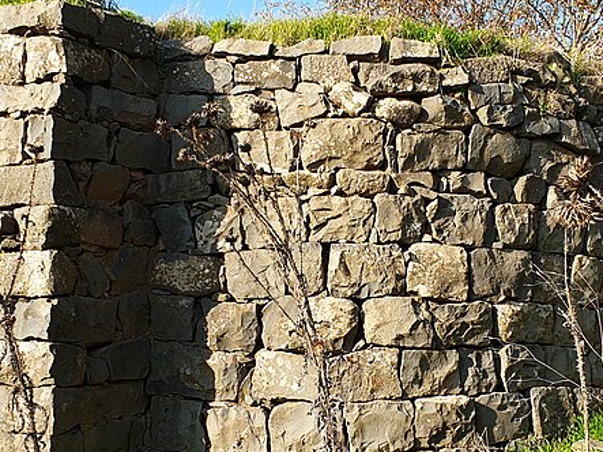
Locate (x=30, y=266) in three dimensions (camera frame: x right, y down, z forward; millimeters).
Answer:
(-1537, 231, 5256)

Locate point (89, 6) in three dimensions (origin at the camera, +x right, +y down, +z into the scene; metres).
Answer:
(-1.30, -1.35, 5.76)

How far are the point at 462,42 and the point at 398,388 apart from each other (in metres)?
2.33

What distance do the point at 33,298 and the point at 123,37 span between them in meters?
1.73

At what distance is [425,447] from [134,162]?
8.26 ft

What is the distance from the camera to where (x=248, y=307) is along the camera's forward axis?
5598mm

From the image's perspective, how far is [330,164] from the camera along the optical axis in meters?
5.64

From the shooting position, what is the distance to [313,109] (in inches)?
225

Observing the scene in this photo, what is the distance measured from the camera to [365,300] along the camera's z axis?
5460 mm

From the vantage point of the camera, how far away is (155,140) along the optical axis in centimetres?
599

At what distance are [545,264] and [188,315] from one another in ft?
7.55

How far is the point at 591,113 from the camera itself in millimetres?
6331

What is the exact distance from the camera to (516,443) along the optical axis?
17.9 feet

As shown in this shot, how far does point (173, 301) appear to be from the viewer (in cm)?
578

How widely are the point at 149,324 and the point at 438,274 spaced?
187 cm

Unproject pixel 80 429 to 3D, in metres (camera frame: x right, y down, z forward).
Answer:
(-1.27, 1.17, 5.26)

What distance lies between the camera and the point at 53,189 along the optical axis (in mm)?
5261

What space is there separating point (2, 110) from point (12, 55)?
336mm
